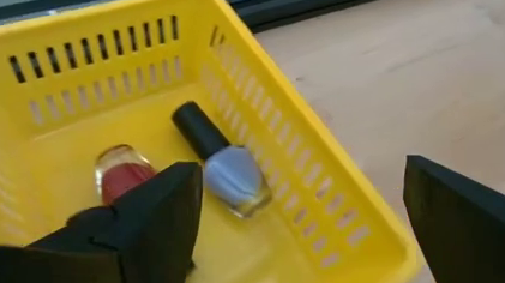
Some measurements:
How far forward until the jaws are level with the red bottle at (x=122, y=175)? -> 0.047 metres
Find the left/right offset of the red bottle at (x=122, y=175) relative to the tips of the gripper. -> left: 0.071 metres
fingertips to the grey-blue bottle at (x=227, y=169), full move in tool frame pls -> left: 0.027 metres; down: 0.032 metres; forward: 0.054 metres
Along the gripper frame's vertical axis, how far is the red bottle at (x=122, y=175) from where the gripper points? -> down: 0.030 metres
